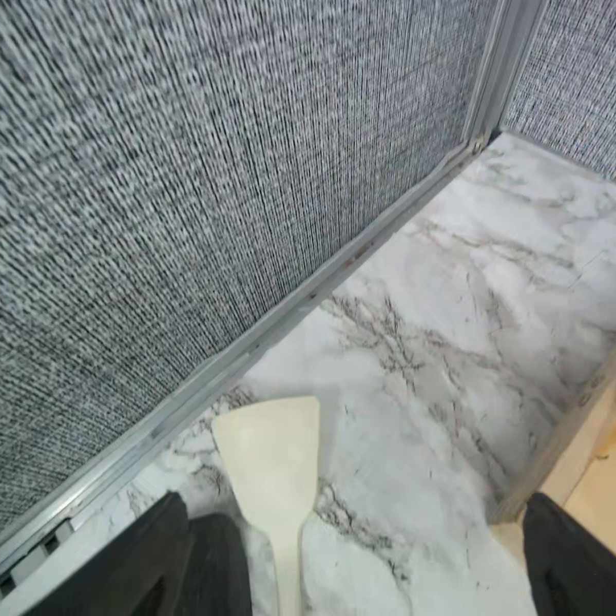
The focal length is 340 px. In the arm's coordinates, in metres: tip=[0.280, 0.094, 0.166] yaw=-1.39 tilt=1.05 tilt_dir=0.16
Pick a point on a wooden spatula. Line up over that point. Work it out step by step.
Wooden spatula: at (270, 452)
Where the gripper would land: (339, 534)
Offset right in the image ≈ -0.046 m
Offset up in the image ≈ 0.042 m
Image right, in the arm's axes = (cos(yaw), sin(yaw)) = (cos(-1.39), sin(-1.39)) = (0.180, -0.984)
Image up, in the arm's axes = (-sin(yaw), cos(yaw)) = (0.984, 0.180)
Move = offset right · image right + offset up · image up = -0.046 · (0.180, -0.984) + 0.042 · (0.984, 0.180) = (0.033, 0.053) m
Goal = tip + move = (0.280, 0.094) + (0.033, 0.053) = (0.313, 0.147) m
Distance to move = √(0.033² + 0.053²) = 0.062 m
Lined up already (within 0.02 m)? 0.062 ≥ 0.02, so no
